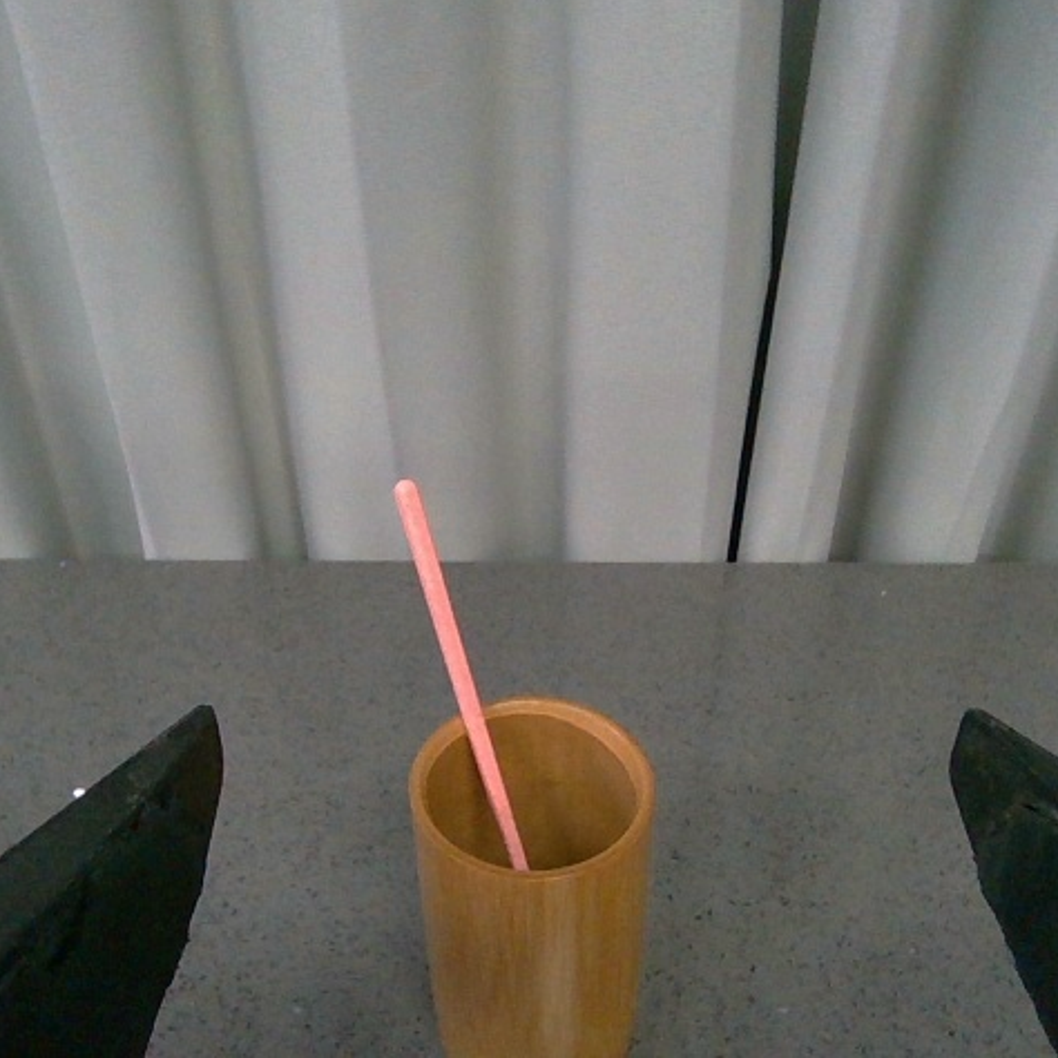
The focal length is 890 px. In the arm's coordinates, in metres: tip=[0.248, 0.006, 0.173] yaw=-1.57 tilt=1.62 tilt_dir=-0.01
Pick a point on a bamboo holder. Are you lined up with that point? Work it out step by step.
Bamboo holder: pixel (532, 936)
Spot straight below the gripper: below the image
Error right in the image ≈ -0.001 m
Error up in the image ≈ 0.109 m
Image right, in the arm's axes = (cos(yaw), sin(yaw)) = (cos(-1.57), sin(-1.57)) = (0.001, -1.000)
Image up, in the arm's axes = (-sin(yaw), cos(yaw)) = (1.000, 0.001)
Move = error right * image right + error up * image up = -0.001 * (0.001, -1.000) + 0.109 * (1.000, 0.001) = (0.109, 0.001) m
New position = tip + move = (0.248, 0.006) + (0.109, 0.001) = (0.357, 0.007) m
Distance to move = sqrt(0.109^2 + 0.001^2) = 0.109 m
Lined up (within 0.02 m)? 0.109 >= 0.02, so no
